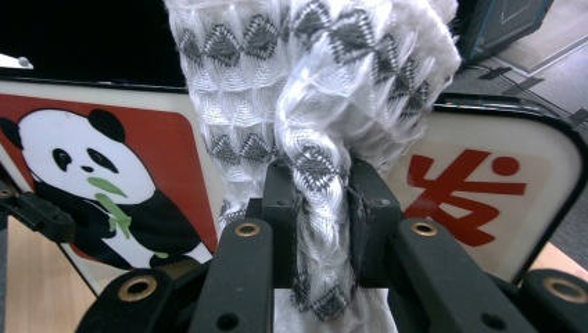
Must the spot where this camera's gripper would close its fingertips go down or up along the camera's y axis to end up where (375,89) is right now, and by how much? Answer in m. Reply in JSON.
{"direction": "up", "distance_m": 0.025}

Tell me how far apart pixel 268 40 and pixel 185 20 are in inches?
0.87

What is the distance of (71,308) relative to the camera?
1.207 ft

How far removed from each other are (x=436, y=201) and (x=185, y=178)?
0.114 metres

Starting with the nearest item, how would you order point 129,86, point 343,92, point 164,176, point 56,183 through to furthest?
point 343,92 < point 129,86 < point 164,176 < point 56,183

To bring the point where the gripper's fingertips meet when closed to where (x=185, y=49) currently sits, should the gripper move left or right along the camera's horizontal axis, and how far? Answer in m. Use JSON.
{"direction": "left", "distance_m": 0.038}

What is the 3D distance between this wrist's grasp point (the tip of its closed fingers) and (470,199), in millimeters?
61

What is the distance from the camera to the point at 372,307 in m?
0.088

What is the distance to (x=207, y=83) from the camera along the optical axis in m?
0.086

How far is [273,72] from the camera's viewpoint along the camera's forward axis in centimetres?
8.1

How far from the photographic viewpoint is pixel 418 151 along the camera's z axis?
3.59 inches

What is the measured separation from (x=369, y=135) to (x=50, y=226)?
0.218m

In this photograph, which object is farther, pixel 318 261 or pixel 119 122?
pixel 119 122

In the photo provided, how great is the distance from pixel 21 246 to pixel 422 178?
557 mm

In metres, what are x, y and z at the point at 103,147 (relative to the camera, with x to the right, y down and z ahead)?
(-0.099, -0.010, 0.157)

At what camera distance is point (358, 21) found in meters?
0.066

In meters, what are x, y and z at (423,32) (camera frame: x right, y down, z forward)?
(0.030, -0.030, 0.068)

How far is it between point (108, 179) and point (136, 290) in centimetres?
13.7

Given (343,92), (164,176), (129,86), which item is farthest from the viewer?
(164,176)

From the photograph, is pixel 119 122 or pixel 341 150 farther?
pixel 119 122

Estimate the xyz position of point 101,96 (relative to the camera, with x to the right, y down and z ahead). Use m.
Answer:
(-0.088, -0.032, 0.137)

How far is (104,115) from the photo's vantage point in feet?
0.471

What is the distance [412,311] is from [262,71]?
0.224 feet

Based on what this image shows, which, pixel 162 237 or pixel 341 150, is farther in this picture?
pixel 162 237

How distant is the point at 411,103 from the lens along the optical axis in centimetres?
7.9

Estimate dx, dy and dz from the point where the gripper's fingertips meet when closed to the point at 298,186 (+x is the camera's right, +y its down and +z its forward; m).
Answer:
(-0.007, -0.001, -0.032)

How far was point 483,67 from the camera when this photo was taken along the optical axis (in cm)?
151.2
